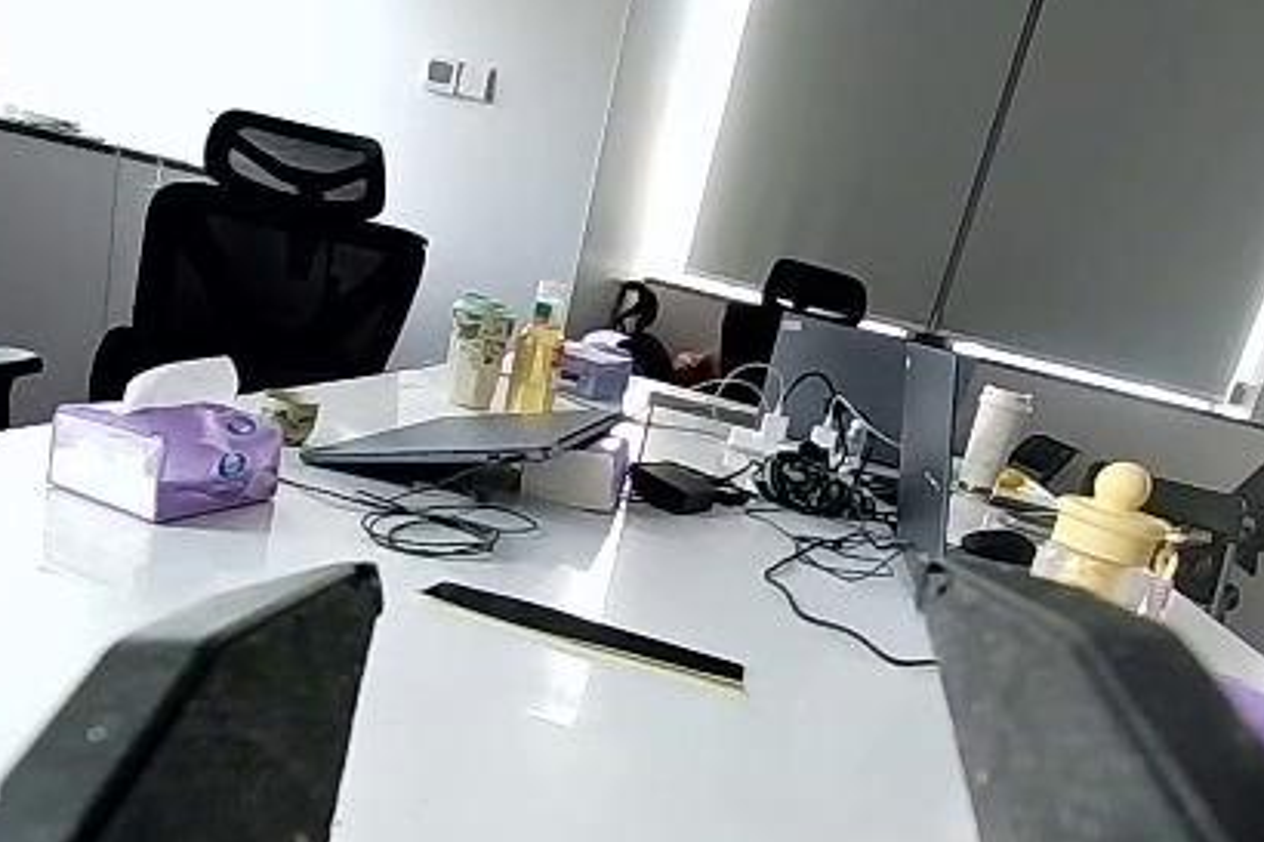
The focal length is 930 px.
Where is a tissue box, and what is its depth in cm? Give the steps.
Position in the image: (189, 461)
Opposite edges: (166, 408), (166, 519)
Size in pixels = 519 − 408 = 111 px
Actual size ≈ 7.8 cm
Depth = focal length × actual size / size in pixels = 930 × 7.8 / 111 = 65.4 cm
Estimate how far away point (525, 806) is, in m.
0.413
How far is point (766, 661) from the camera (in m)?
0.639
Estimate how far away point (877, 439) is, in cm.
133.7
